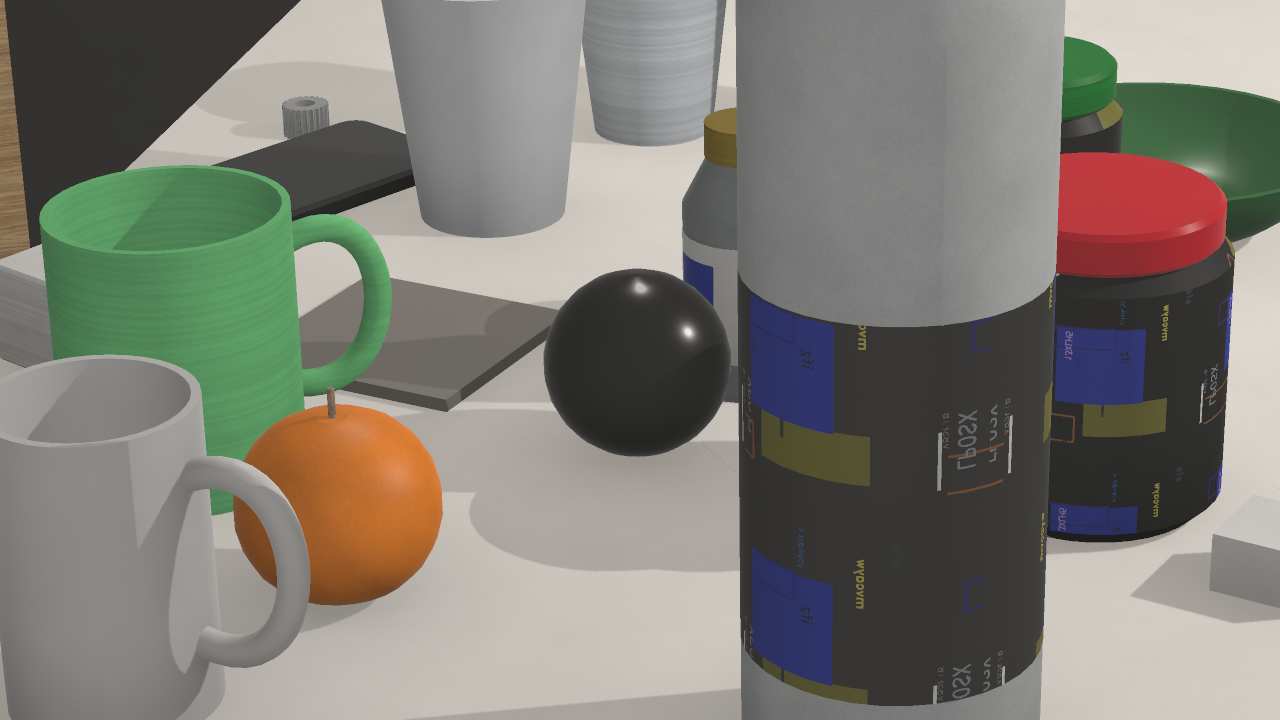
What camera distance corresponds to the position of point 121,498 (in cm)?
91.6

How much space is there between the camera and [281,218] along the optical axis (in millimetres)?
1077

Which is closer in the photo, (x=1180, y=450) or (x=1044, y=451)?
(x=1044, y=451)

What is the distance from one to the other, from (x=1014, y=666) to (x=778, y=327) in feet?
0.408

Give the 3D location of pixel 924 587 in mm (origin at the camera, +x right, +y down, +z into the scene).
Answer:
(78, 62, 867)

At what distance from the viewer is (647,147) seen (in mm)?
1424

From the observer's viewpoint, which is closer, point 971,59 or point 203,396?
point 971,59

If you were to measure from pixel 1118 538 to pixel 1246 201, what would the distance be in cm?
24.2

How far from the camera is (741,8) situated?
0.836 meters

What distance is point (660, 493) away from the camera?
109.9cm

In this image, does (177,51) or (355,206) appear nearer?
(355,206)

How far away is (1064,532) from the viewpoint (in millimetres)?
1053

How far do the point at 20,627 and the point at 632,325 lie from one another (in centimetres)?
25.3

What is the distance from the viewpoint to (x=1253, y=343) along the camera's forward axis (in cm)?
120.8

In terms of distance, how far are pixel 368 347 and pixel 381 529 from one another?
0.493 ft

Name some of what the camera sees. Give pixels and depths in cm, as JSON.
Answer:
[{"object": "mug", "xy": [124, 545], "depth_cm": 92.2}]

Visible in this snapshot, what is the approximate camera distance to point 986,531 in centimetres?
86.7

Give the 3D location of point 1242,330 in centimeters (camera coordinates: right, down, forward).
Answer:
(23.3, -1.1, 122.0)
